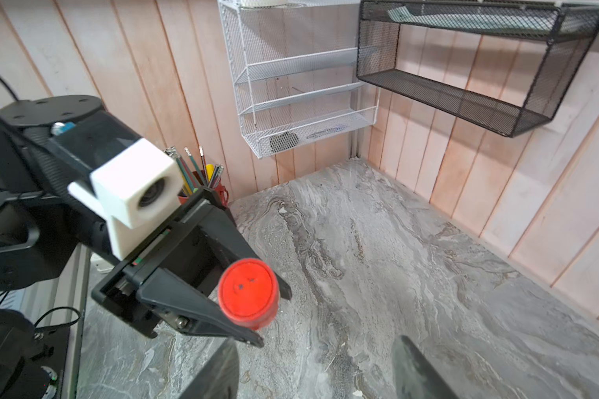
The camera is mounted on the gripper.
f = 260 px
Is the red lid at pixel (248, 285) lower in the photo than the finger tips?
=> No.
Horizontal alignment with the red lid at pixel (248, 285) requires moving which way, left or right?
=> Left.
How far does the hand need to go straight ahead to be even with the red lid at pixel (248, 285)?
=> 2.0 in.
